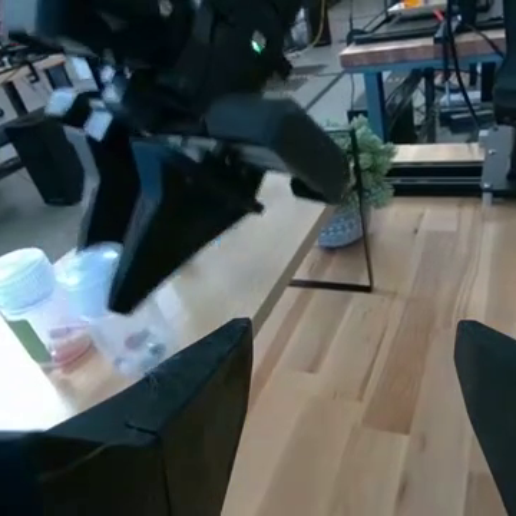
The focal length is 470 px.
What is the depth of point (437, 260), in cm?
52.3
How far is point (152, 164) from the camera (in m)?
0.20
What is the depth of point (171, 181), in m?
0.20
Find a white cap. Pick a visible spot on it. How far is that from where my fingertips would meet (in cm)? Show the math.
Where the fingertips would meet: pixel (364, 343), depth ≈ 11.0 cm
White cap: pixel (17, 277), depth ≈ 23.3 cm
Ahead = object depth - fingertip depth = 23.3 - 11.0 = 12.3 cm
Right of the fingertips ≈ -16.3 cm
Down from the fingertips ≈ -1.1 cm
Straight-line distance = √(ahead² + right² + down²) = √(12.3² + (-16.3)² + (-1.1)²) = 20.4 cm
